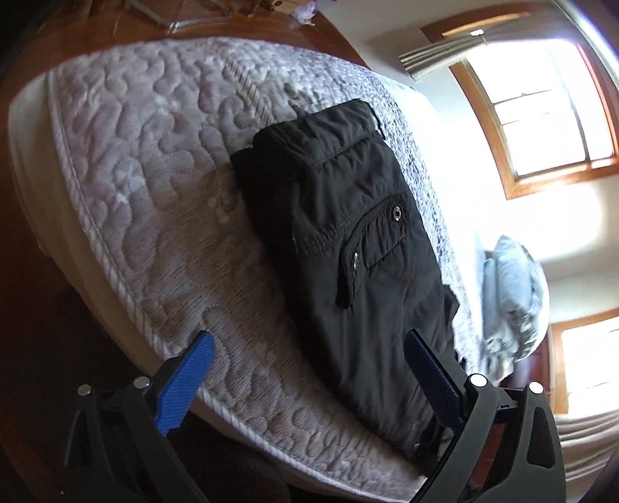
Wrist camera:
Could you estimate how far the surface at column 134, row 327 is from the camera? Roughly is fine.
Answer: About 100 mm
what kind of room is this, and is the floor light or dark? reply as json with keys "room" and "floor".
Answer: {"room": "bedroom", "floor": "dark"}
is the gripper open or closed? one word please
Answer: open
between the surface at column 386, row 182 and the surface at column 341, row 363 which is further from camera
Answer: The surface at column 386, row 182
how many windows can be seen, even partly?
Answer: two windows
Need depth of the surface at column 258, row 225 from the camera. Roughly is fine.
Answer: About 157 mm
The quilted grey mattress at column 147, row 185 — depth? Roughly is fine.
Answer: About 109 mm
